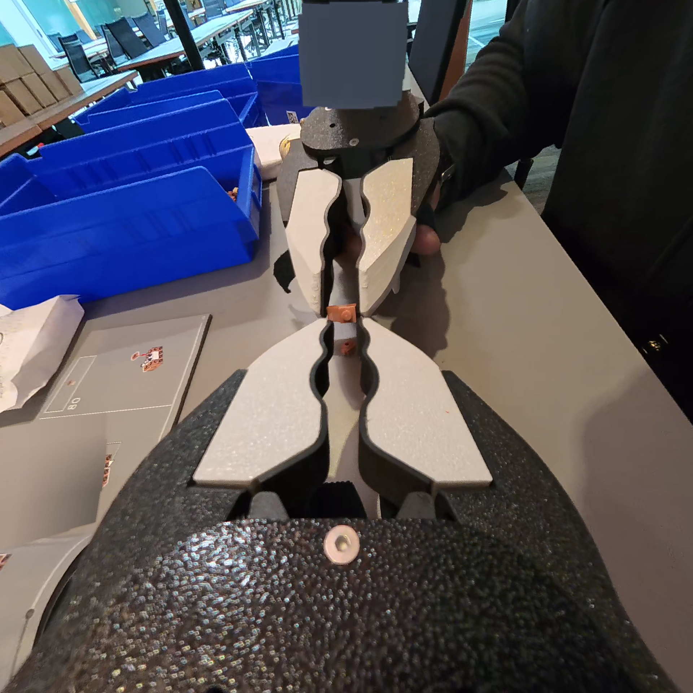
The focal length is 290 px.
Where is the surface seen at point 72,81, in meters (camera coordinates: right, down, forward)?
(-1.897, -1.835, 2.009)

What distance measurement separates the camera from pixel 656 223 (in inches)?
7.14

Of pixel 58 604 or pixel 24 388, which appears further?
pixel 24 388

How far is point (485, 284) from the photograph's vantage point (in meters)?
0.24

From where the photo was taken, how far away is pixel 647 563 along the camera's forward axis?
0.13m

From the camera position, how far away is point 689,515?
0.14 metres

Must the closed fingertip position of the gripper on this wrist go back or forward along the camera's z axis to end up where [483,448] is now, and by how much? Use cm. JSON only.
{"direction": "back", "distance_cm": 7.3}

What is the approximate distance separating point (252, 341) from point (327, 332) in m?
0.15

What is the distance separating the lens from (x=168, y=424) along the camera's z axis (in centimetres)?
21.0

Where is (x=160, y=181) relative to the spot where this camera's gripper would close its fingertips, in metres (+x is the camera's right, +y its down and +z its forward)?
(-0.149, -0.122, 0.091)

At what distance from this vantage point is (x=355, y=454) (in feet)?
0.59

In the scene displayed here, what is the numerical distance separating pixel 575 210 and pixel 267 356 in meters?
0.29

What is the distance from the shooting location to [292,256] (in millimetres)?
157

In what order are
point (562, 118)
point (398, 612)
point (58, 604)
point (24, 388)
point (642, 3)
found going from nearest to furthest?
1. point (398, 612)
2. point (58, 604)
3. point (642, 3)
4. point (24, 388)
5. point (562, 118)

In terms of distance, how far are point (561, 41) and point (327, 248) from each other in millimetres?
316

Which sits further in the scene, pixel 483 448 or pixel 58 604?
pixel 58 604

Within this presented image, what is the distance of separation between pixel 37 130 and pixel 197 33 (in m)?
3.07

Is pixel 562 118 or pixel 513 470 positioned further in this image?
pixel 562 118

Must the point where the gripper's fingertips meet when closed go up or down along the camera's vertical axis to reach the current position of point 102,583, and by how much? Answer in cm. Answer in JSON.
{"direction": "down", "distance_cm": 4.9}

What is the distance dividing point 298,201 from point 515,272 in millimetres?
190

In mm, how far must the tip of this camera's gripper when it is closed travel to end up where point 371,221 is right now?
56

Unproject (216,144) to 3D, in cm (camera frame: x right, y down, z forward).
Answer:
(-17.3, -26.9, 38.8)

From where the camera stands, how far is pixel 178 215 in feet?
0.86

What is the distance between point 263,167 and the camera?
0.42m

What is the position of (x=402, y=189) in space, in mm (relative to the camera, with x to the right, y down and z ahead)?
(29, -82, 152)

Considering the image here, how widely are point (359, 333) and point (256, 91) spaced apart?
0.76 meters

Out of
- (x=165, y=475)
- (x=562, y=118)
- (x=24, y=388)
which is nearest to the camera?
(x=165, y=475)
